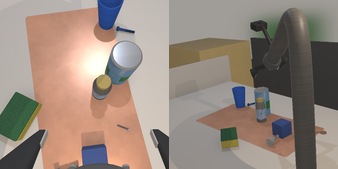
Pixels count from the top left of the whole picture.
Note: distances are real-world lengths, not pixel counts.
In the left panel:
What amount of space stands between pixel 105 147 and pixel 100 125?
0.230 feet

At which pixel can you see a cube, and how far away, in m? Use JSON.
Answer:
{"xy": [94, 154], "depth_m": 0.318}

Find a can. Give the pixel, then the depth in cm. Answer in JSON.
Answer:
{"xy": [123, 61], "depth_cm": 29.5}

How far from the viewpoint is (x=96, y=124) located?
0.384m

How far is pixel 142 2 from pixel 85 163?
0.495m

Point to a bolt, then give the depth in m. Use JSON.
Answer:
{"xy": [122, 127], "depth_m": 0.376}

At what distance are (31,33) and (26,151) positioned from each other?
392 millimetres

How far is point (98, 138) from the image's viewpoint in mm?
375

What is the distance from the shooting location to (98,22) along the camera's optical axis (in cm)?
46.0

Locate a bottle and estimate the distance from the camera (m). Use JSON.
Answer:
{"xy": [102, 87], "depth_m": 0.303}

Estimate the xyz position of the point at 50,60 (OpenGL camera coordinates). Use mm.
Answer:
(-91, 66, -432)

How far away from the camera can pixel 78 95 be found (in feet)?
1.326

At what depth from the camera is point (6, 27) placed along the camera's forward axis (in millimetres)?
461

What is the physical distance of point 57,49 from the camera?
0.440 meters

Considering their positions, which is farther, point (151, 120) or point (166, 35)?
point (166, 35)

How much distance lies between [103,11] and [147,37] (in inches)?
6.47

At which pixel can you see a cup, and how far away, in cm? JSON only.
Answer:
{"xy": [108, 13], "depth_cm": 37.5}

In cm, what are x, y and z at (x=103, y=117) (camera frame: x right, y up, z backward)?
(5.0, -8.5, -38.8)

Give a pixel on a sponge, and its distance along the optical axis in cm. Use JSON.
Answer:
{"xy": [17, 117], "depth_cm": 36.1}

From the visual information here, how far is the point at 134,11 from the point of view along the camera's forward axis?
46.9 cm

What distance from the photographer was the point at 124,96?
0.400m
